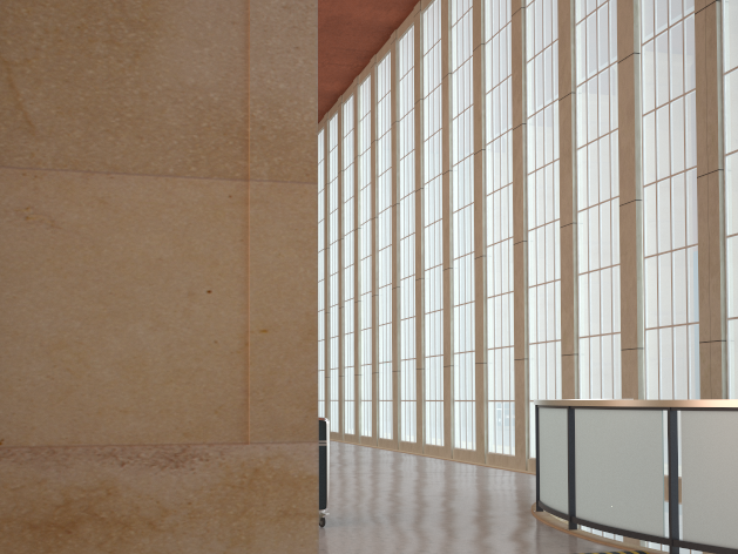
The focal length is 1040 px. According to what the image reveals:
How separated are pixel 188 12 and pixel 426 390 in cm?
3227

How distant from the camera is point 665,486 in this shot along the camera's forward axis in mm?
22736

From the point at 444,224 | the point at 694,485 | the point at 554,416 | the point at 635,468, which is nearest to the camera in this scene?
the point at 694,485

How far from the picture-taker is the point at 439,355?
3830 cm

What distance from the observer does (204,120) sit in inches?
326

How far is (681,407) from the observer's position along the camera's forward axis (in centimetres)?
1135

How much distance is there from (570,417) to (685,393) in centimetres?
951

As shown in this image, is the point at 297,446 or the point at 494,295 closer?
the point at 297,446

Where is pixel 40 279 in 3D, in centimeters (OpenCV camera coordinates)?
(-244, 3, 782)

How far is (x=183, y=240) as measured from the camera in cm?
813

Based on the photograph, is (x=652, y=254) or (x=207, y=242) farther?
(x=652, y=254)

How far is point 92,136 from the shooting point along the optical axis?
804 centimetres

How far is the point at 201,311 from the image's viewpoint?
26.6ft

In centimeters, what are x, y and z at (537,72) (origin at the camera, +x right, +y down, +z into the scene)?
(492, -593, 3067)

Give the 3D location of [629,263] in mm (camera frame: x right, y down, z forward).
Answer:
(6209, -317, 24682)

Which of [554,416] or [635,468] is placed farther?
[554,416]

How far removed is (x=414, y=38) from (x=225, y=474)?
118ft

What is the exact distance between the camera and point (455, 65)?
124 feet

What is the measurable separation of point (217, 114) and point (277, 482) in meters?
2.93

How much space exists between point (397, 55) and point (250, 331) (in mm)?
37836

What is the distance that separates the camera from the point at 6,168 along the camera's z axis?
25.8 ft

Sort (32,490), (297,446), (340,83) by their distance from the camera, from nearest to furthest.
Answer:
(32,490), (297,446), (340,83)

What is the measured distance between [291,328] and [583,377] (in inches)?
785
